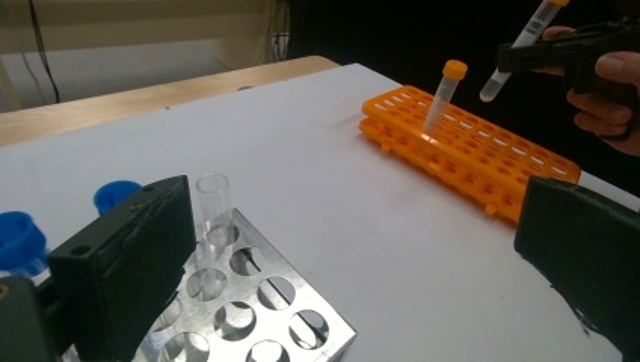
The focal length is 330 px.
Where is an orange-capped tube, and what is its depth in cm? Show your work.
Position in the image: (455, 71)
Edges: (424, 130), (459, 61)
Size in pixels = sqrt((459 - 424)^2 + (130 - 61)^2) = 77 px
True size ≈ 8.0 cm
Depth = focal length * true size / size in pixels = 330 * 8.0 / 77 = 34.3 cm
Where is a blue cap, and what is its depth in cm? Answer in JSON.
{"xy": [116, 190], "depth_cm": 10.8}
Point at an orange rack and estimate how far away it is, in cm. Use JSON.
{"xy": [483, 160], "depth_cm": 35.7}
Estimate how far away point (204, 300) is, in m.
0.151
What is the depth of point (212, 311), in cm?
14.7
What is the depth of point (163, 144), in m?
0.352
